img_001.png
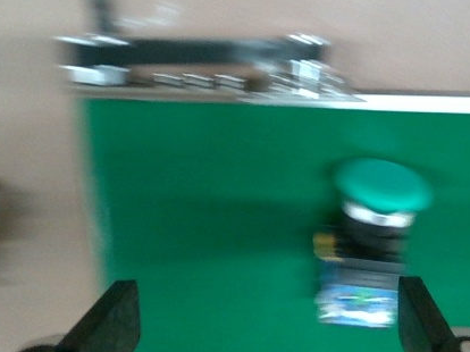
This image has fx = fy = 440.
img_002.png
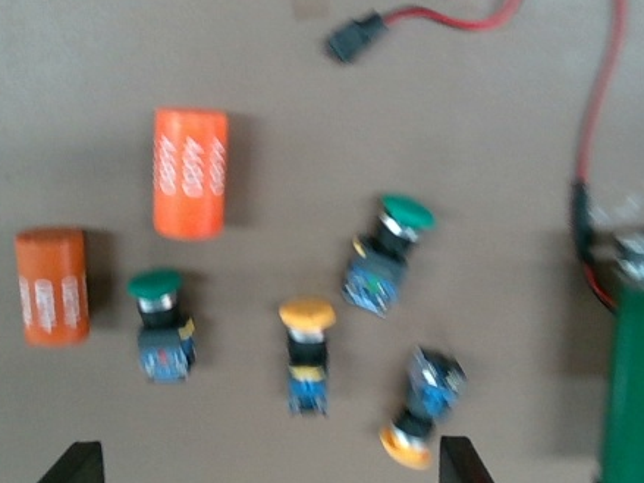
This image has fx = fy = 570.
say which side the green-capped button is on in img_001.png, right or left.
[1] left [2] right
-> 2
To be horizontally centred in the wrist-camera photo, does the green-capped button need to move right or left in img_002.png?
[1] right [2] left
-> 1
